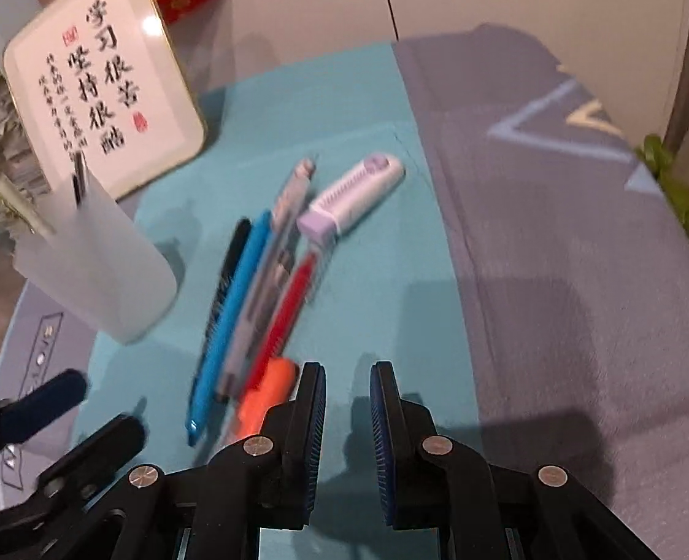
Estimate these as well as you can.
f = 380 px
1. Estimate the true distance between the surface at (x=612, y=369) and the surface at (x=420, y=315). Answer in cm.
Close to 9.9cm.
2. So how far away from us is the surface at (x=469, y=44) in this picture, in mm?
Approximately 329mm.
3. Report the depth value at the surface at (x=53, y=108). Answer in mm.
The camera is 272mm from the surface at (x=53, y=108).
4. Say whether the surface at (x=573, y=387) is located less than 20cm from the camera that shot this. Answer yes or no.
Yes.
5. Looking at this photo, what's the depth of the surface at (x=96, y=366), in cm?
That's 22.1cm.
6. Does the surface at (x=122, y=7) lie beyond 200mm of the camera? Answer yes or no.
Yes.
